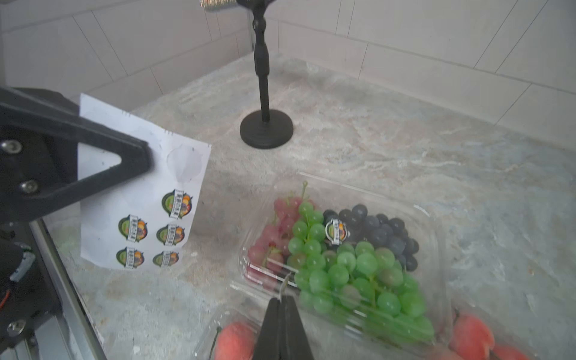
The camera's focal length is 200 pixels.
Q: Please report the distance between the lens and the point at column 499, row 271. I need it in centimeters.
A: Relative to the camera, the point at column 499, row 271 sits at a depth of 26.5 centimeters.
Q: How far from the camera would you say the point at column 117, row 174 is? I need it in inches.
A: The point at column 117, row 174 is at a depth of 4.9 inches.
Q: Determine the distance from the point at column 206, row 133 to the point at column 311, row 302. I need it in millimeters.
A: The Euclidean distance from the point at column 206, row 133 to the point at column 311, row 302 measures 386 millimeters.
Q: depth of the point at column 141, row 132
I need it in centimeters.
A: The camera sees the point at column 141, row 132 at a depth of 12.1 centimeters.
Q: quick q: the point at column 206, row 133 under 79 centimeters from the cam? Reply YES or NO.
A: YES
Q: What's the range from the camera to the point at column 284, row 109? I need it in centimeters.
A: From the viewpoint of this photo, the point at column 284, row 109 is 48.5 centimeters away.
